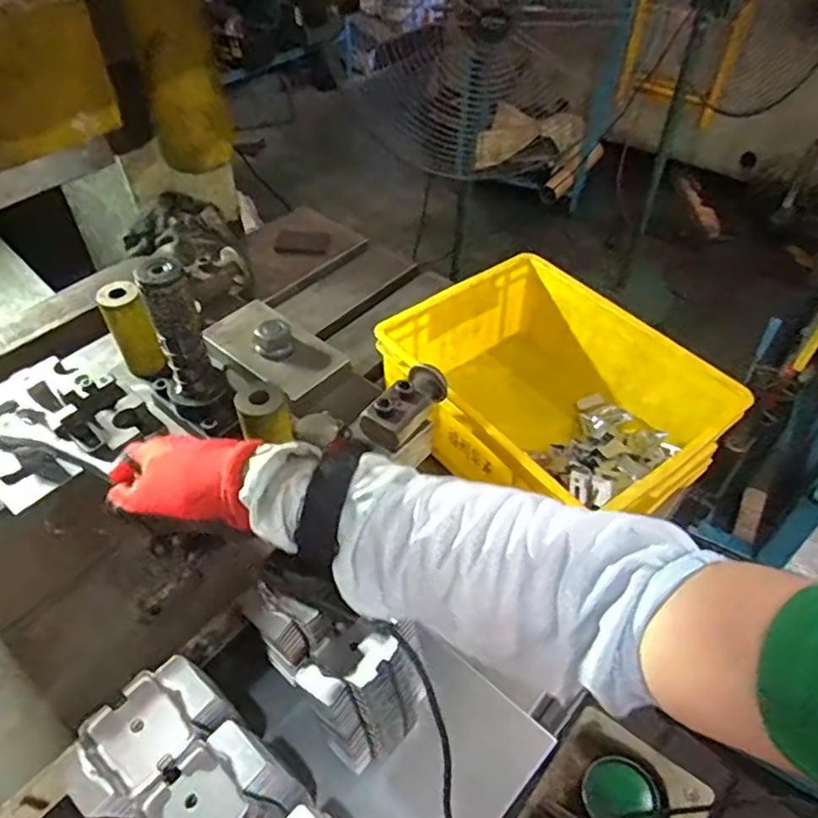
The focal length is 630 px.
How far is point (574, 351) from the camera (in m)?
0.664
